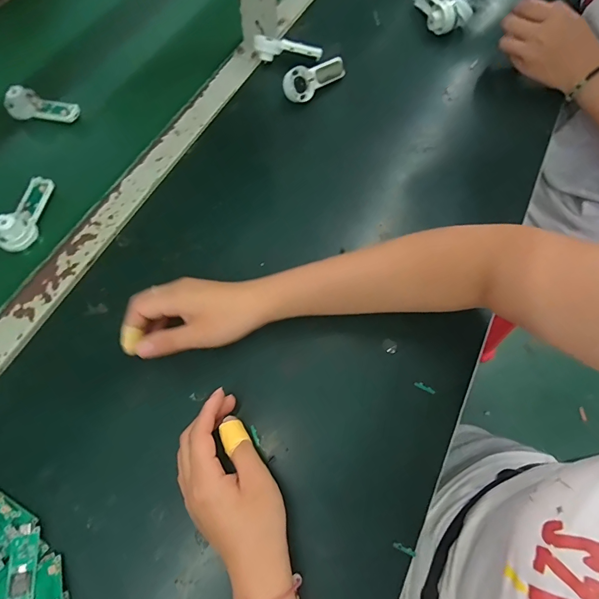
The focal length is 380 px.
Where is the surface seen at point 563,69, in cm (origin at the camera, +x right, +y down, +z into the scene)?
(33.1, -28.8, 47.8)

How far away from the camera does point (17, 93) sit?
19.04 inches

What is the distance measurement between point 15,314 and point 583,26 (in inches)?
27.63

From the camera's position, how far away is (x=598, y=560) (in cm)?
18.0

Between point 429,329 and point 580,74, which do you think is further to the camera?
point 580,74

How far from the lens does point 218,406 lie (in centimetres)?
30.9

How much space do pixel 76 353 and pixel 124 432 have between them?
91 millimetres

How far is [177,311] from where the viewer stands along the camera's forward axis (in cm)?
32.9

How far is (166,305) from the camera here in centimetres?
33.1

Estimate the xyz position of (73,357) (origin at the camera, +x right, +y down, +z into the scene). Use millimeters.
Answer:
(-217, 56, 366)

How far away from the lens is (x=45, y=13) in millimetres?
631

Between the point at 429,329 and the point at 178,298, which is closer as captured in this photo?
the point at 178,298

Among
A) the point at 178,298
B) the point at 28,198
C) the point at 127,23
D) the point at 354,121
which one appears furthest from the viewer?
the point at 354,121

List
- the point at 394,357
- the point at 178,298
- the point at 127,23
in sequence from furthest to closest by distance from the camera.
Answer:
the point at 127,23 → the point at 394,357 → the point at 178,298

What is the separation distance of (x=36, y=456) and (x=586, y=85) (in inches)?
28.46

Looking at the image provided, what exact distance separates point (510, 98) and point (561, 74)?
0.06m

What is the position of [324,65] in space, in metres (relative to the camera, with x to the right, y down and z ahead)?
(0.034, -0.311, 0.506)

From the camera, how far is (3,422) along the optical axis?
34.0 cm

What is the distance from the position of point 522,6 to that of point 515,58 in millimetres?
57

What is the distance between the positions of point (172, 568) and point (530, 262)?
1.211 ft

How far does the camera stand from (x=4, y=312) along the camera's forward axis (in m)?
0.39

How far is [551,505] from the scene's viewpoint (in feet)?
0.69

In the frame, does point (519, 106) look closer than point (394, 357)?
No
